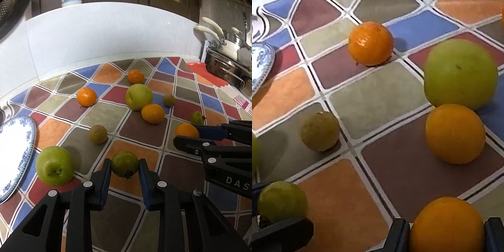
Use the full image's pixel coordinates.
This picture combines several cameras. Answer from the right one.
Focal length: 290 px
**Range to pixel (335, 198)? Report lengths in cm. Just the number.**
17.8

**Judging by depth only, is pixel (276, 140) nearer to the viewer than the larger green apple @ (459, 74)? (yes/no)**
no

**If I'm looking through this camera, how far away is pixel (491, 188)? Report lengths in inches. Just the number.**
5.9

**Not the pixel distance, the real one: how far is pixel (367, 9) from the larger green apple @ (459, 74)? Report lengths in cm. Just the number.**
23.3

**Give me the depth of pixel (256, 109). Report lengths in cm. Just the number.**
28.0

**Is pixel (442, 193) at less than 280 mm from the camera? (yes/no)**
yes

